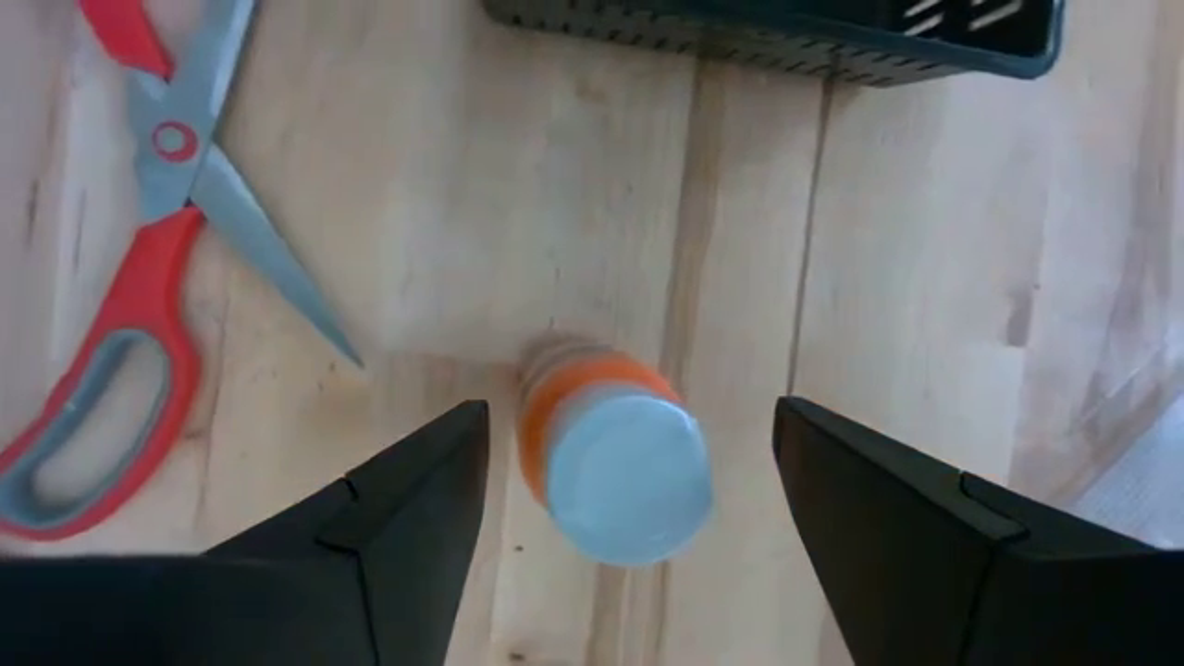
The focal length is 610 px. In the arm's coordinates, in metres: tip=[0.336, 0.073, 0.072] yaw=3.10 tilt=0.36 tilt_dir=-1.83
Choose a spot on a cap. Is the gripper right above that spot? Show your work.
Cap: pixel (628, 485)
Where the gripper would land: (645, 433)
Error right in the picture ~ -0.006 m
Error up in the picture ~ -0.004 m
Picture right, in the arm's axes = (cos(yaw), sin(yaw)) = (cos(3.10), sin(3.10)) = (-0.999, 0.042)
Picture up, in the arm's axes = (-sin(yaw), cos(yaw)) = (-0.042, -0.999)
Move = error right * picture right + error up * picture up = -0.006 * (-0.999, 0.042) + (-0.004) * (-0.042, -0.999) = (0.006, 0.004) m
Goal = tip + move = (0.336, 0.073) + (0.006, 0.004) = (0.342, 0.077) m
Distance to move = sqrt(0.006**2 + 0.004**2) = 0.007 m
Lined up (within 0.02 m)? 0.007 < 0.02, so yes
